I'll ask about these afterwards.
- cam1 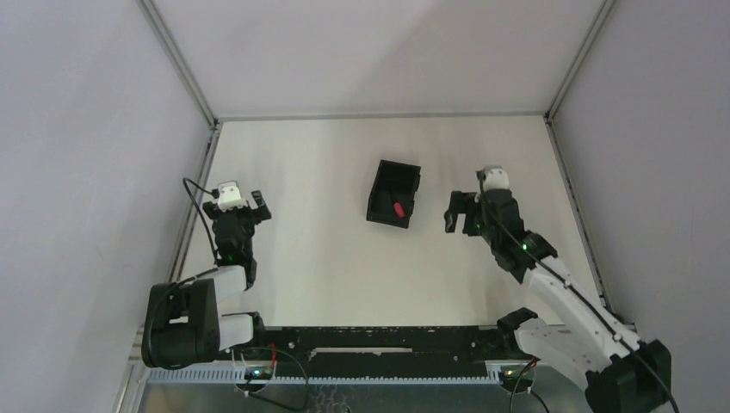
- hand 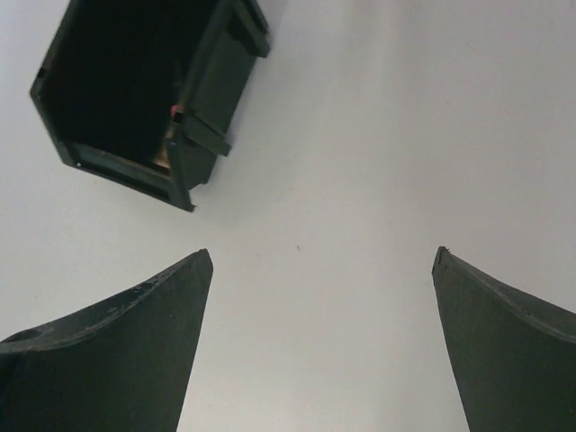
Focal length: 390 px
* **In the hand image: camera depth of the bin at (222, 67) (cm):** 28
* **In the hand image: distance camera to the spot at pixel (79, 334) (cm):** 8
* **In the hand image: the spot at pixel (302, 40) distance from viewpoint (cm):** 31
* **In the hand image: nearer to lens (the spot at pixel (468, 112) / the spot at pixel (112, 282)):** spot at pixel (468, 112)
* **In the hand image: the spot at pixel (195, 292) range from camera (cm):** 13
